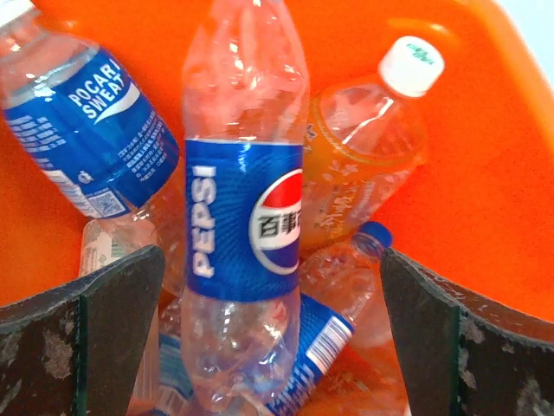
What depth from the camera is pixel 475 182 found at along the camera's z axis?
0.224 m

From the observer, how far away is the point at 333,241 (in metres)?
0.306

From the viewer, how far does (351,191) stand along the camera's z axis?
264 millimetres

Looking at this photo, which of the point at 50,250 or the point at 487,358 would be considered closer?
the point at 487,358

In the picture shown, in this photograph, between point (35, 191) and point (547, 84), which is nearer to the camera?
point (547, 84)

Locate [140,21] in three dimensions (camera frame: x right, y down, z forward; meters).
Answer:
(-0.071, -0.097, 0.196)

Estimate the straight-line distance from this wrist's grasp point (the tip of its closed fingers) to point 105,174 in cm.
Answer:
9.3

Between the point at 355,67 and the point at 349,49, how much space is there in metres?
0.015

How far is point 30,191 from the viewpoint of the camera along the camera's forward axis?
0.673 feet

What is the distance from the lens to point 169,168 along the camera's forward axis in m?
0.207

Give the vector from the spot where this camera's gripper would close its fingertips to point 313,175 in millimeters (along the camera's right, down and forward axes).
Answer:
(26, -40, 94)

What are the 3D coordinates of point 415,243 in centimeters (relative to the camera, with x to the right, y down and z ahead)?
(11.0, 2.8, 29.1)

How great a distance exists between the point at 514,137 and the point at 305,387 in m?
0.172

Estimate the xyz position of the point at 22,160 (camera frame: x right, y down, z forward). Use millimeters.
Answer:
(-135, -25, 200)

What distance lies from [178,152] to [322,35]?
11.2cm

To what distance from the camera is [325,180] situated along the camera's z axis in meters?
0.247

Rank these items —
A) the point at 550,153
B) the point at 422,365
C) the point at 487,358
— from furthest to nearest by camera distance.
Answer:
the point at 550,153, the point at 422,365, the point at 487,358

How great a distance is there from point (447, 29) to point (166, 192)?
0.189 m

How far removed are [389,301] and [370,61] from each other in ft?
0.565

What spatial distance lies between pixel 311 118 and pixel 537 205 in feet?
0.434

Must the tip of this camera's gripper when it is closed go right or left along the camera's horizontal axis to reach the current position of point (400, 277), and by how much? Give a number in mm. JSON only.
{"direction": "right", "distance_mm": 43}

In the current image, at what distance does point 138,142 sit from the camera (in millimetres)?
189

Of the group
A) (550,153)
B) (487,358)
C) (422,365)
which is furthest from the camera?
(550,153)

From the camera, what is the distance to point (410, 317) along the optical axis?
0.112m

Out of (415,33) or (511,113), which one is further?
(415,33)

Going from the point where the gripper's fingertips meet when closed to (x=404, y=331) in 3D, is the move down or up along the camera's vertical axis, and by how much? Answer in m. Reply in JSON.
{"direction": "down", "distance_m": 0.021}

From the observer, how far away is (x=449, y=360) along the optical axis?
0.085 m
